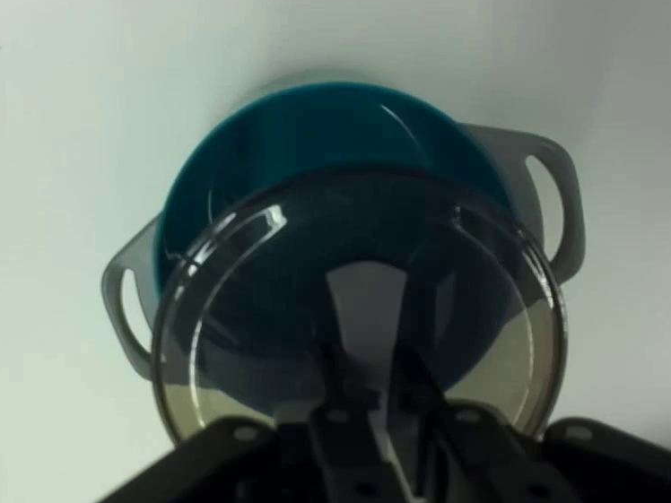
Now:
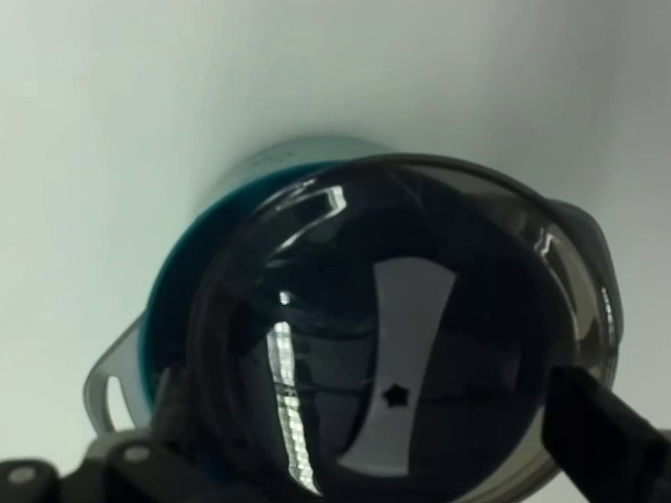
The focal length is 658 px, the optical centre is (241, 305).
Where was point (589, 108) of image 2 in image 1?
[578, 71]
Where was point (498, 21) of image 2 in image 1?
out of view
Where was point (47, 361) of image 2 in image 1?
[58, 269]
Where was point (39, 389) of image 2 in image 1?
[48, 294]
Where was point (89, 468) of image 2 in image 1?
on the gripper
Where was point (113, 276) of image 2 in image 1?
[127, 192]
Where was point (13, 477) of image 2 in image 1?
on the gripper
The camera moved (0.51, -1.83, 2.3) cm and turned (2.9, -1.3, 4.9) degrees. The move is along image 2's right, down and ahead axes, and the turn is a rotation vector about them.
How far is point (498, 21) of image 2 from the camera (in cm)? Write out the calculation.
Same point in image 1: out of view, so can't triangulate
Estimated depth ≈ 22.4 cm
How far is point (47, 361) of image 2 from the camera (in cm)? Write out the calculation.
Same point in image 1: (58, 269)
Lens distortion: small
With the camera's turn undone = (58, 269) rotated by (-2.9, 1.3, -4.9) degrees = (73, 317)
Parallax in y = 317 - 361 = -44 px
Pixels from centre = 317 - 305 = 12 px
Depth = (focal length · move down - pixels from centre · move ahead) / parallax = (658 · (-1.83) - 12 · 2.3) / (-44) = (-1204.14 - 27.6) / (-44) = -1231.74 / (-44) = 28.0 cm
